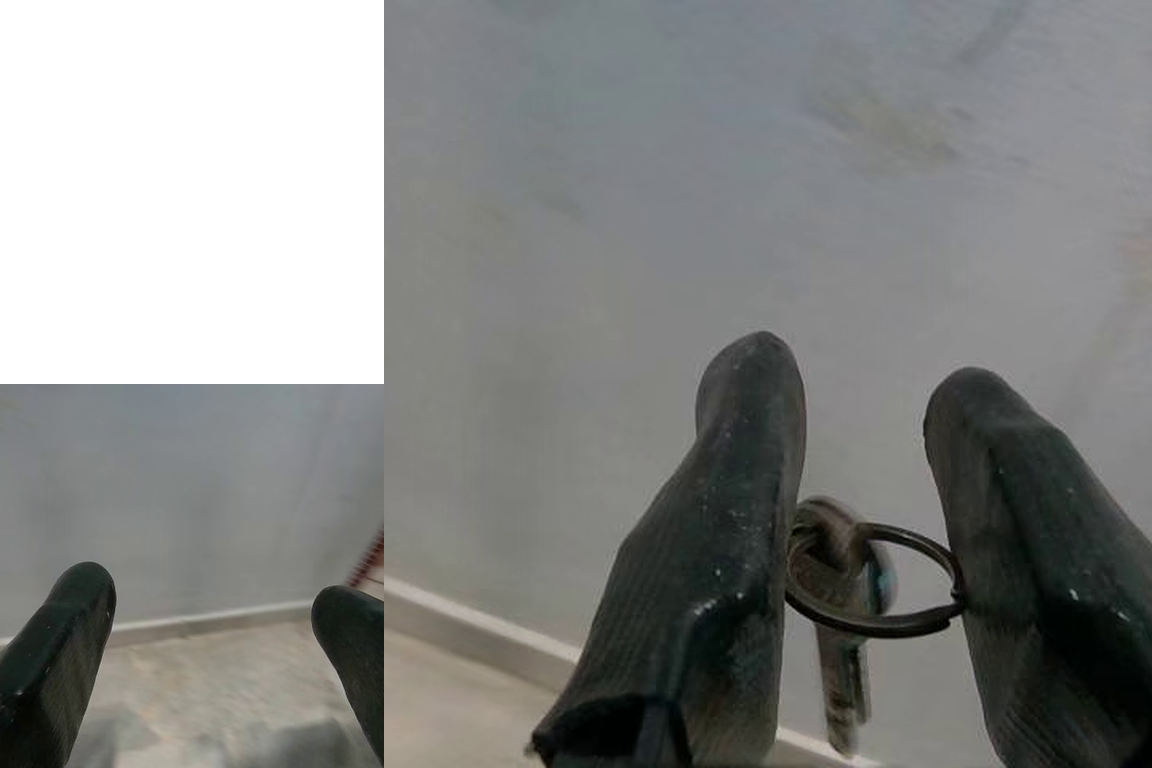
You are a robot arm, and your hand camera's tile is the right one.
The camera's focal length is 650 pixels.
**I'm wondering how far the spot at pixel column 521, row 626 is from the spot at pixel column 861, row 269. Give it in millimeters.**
618 mm.

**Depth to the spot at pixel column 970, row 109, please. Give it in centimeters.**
45.3 cm.

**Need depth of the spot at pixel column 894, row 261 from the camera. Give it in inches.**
20.1 in.

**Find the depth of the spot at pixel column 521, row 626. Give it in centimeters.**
81.9 cm.

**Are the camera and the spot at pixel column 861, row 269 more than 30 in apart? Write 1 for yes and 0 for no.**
0

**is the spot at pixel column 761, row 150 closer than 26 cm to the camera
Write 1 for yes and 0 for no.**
0

